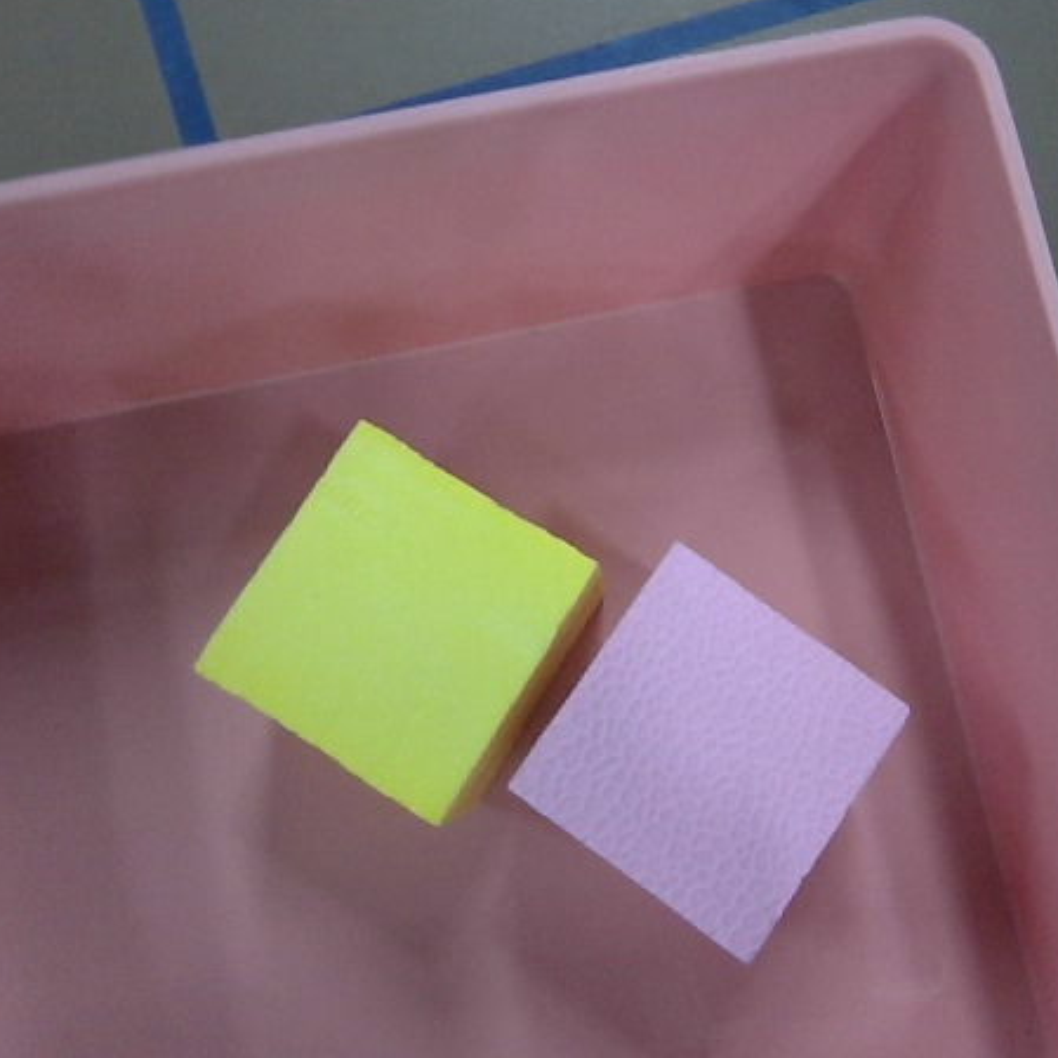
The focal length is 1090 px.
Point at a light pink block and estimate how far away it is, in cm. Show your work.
Position in the image: (708, 757)
Edges: (627, 873), (798, 630)
Size in the image = sqrt((798 - 627)^2 + (873 - 630)^2) = 297 px
True size ≈ 6.5 cm
Distance from the camera = focal length * true size / size in the image = 1090 * 6.5 / 297 = 23.9 cm
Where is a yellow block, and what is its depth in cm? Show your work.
Position in the image: (404, 623)
Edges: (323, 750), (487, 497)
Size in the image = sqrt((487 - 323)^2 + (750 - 497)^2) = 302 px
True size ≈ 6.7 cm
Distance from the camera = focal length * true size / size in the image = 1090 * 6.7 / 302 = 24.2 cm
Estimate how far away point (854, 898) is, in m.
0.302
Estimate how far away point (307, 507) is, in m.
0.250
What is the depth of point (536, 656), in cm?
24.9
